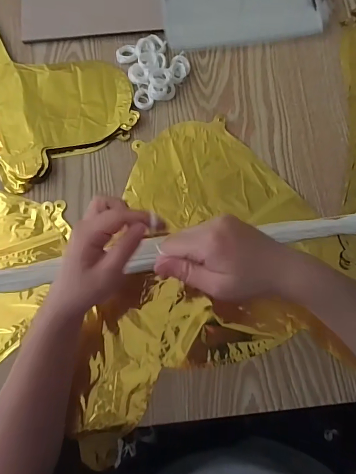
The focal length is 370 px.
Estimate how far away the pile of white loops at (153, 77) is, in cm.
45.9
